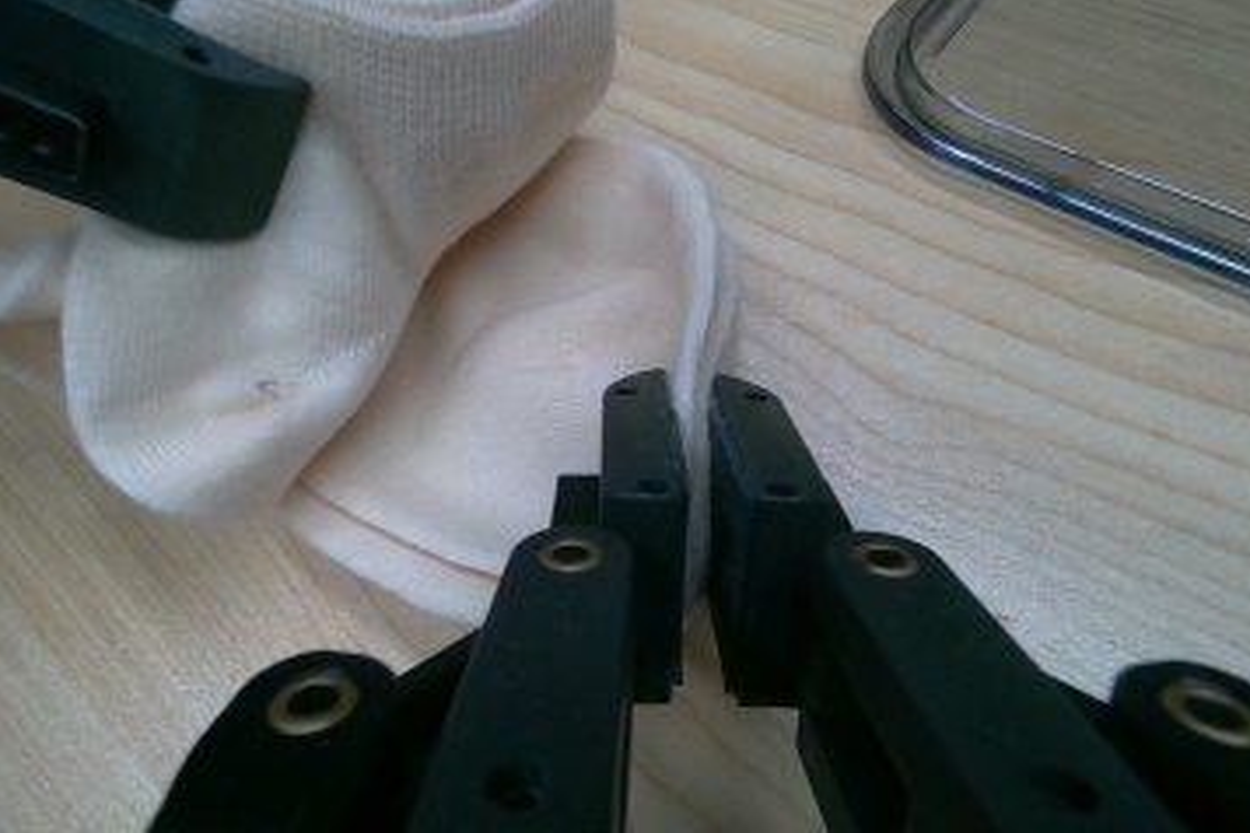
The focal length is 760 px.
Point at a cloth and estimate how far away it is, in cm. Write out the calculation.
Position in the image: (320, 400)
Edge pixels: (182, 512), (611, 60)
Span in the image = sqrt((611 - 182)^2 + (512 - 60)^2) = 623 px
True span: about 7.7 cm
Depth = focal length * true span / span in the image = 760 * 7.7 / 623 = 9.4 cm
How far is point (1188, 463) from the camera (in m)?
0.11
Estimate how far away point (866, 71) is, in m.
0.15
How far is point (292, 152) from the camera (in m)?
0.08
